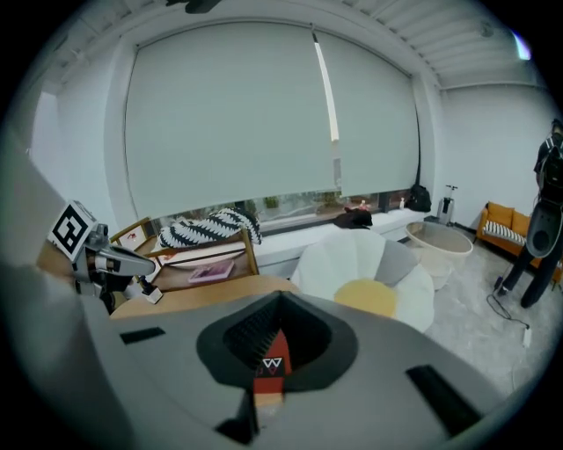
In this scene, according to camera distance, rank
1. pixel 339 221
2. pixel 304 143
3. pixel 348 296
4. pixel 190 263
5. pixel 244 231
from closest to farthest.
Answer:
pixel 244 231
pixel 348 296
pixel 190 263
pixel 304 143
pixel 339 221

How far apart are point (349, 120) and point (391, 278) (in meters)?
1.285

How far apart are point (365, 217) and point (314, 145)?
778 mm

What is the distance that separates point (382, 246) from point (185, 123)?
5.412 ft

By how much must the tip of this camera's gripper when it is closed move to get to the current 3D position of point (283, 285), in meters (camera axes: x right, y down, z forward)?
(0.011, 0.205, 0.435)

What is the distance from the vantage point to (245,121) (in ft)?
2.538

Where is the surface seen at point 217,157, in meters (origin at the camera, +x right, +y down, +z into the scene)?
(-0.456, -0.475, 0.816)

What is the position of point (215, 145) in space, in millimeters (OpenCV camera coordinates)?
(-465, -557, 783)

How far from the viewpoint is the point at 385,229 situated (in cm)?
117.7

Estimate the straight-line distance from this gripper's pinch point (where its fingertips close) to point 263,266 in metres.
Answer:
0.898

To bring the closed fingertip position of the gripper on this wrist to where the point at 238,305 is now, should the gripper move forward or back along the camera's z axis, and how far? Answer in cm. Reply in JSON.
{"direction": "back", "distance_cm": 2.0}

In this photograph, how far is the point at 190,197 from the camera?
0.855 m

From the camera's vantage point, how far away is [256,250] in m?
0.996

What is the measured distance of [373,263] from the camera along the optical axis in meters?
0.788

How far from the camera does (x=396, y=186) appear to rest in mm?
1316

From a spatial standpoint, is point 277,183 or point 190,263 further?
point 277,183

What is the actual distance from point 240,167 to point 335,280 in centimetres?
101.0

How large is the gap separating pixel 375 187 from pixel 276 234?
1.139 meters

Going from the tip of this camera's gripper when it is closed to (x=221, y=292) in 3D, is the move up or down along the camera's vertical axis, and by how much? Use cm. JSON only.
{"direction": "down", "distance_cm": 24.2}

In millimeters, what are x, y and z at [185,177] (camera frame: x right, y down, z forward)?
(-706, -343, 802)

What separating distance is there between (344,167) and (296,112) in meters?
0.594

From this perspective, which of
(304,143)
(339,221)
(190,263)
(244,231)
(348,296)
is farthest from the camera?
(339,221)

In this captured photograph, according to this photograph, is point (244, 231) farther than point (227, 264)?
No

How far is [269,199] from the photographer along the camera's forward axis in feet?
3.840

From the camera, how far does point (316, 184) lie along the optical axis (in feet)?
3.429

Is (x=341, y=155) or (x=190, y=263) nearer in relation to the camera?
(x=190, y=263)

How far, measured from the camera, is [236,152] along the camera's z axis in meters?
0.834
